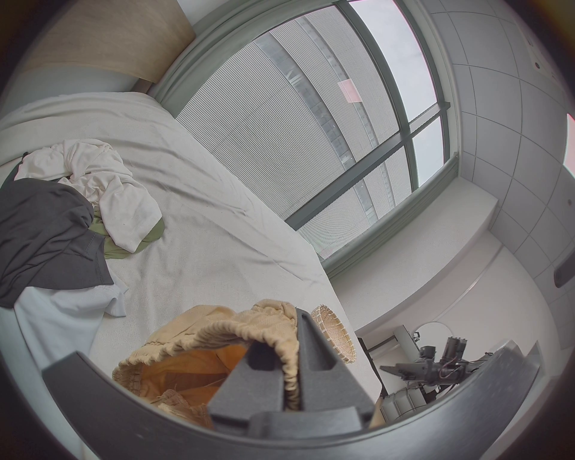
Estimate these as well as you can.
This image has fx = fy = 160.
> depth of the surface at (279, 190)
135 centimeters.
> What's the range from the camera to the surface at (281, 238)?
100 centimeters.
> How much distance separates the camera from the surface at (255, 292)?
45 centimeters.
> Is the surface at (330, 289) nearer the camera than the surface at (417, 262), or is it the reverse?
The surface at (330, 289).
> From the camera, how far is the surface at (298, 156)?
121 centimeters.
